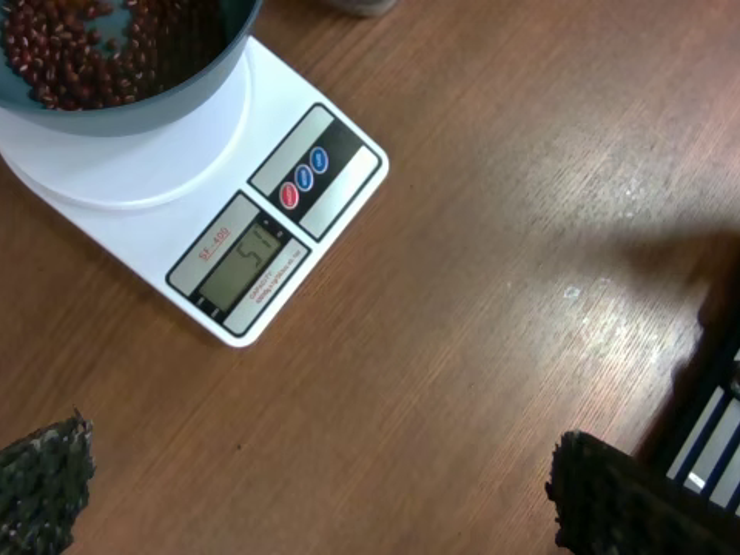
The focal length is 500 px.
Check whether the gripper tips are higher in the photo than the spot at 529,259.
No
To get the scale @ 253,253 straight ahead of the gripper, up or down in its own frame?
Down
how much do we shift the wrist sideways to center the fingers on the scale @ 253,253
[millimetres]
Left by 45 mm
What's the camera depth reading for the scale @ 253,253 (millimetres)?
292 mm
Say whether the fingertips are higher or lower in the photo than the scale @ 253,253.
Lower
